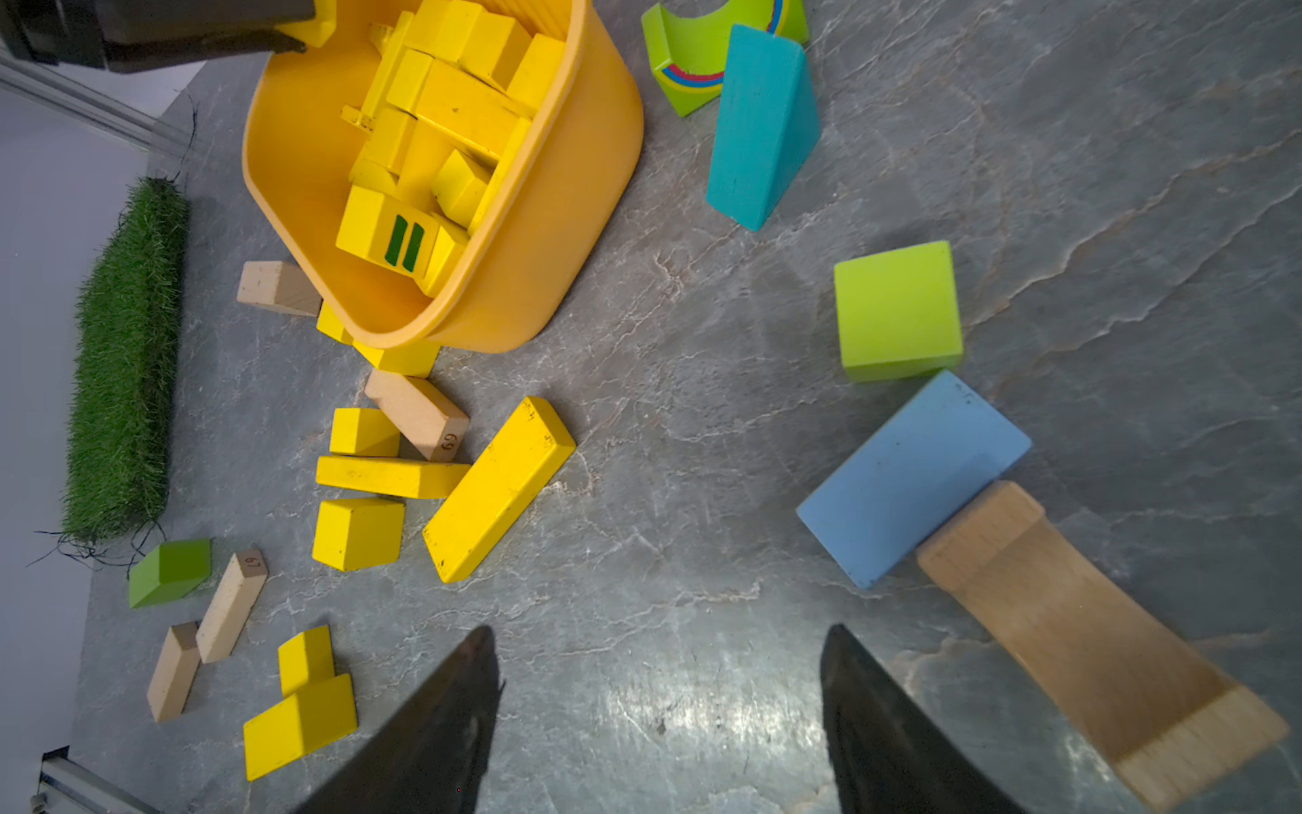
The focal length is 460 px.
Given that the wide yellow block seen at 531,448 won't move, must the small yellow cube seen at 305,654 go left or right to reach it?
Right.

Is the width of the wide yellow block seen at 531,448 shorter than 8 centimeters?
Yes.

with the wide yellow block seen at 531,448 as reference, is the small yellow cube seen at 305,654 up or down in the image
Down.

